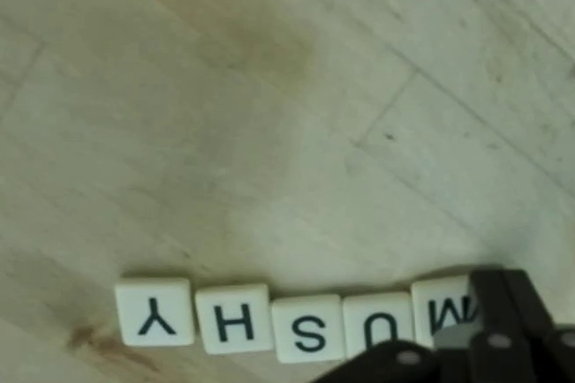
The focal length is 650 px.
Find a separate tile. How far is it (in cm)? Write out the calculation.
Location: (375, 312)
Edges: (345, 327), (412, 321)
Apparent size = sqrt((412 - 345)**2 + (327 - 321)**2) = 67 px
Physical size ~ 1.8 cm
Depth = focal length * physical size / apparent size = 650 * 1.8 / 67 = 17.5 cm
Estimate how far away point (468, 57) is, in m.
0.150
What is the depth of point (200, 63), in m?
0.147
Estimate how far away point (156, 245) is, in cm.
16.4
